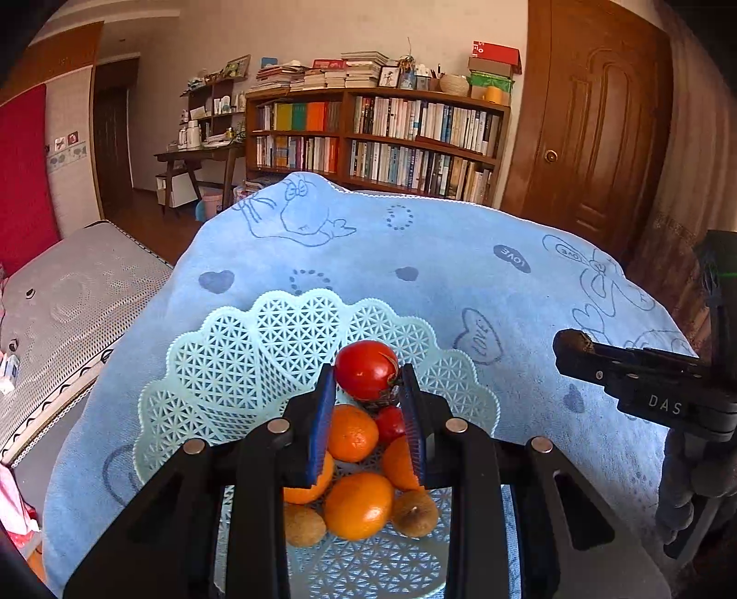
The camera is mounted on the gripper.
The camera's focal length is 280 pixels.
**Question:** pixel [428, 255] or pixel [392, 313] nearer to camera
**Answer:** pixel [392, 313]

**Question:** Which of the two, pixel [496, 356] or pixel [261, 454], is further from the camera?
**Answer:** pixel [496, 356]

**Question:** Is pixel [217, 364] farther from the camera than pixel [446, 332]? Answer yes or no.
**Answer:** No

